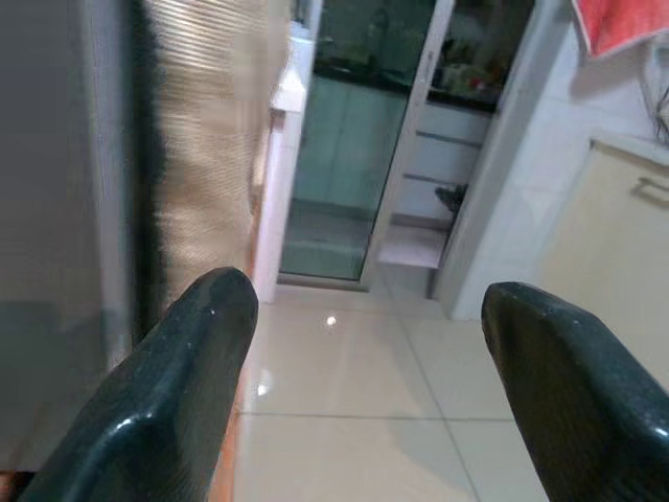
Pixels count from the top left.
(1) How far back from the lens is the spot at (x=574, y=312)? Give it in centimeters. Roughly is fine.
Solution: 8 cm.
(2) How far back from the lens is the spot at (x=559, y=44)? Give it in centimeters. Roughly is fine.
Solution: 113 cm.
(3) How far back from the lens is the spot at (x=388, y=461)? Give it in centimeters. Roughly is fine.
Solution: 96 cm.
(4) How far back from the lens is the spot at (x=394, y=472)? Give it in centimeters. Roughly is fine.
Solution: 95 cm.
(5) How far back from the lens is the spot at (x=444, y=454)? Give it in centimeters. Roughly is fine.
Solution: 100 cm.
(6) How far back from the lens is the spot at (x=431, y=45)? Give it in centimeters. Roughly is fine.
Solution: 119 cm.
